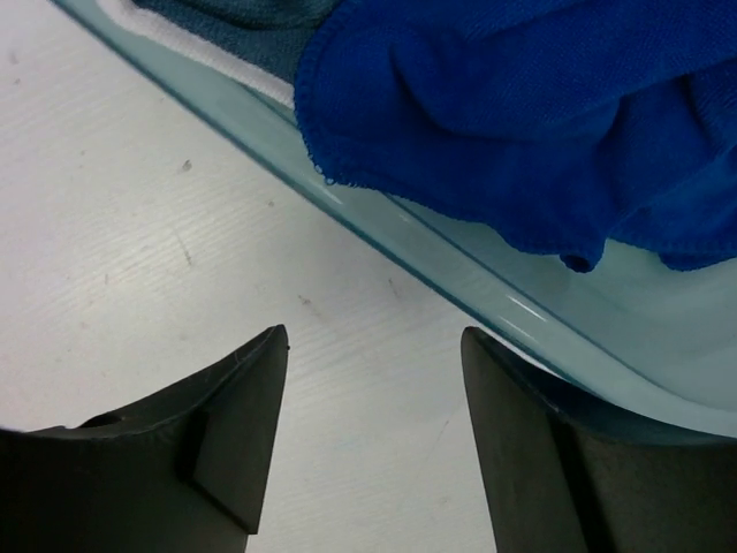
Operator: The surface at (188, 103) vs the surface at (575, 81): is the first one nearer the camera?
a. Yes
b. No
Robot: b
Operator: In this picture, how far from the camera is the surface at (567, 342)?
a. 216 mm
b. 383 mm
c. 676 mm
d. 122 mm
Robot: a
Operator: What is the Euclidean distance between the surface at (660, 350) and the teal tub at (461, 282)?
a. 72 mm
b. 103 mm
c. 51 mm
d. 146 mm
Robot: b
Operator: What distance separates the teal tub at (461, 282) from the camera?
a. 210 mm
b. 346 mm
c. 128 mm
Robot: a
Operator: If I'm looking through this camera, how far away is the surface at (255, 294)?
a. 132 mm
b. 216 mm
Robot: b
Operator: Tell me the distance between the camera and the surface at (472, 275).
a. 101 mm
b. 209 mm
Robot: b
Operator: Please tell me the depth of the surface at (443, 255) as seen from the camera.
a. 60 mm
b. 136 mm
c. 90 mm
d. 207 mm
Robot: d
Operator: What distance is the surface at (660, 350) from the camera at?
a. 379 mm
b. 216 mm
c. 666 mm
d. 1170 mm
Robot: b
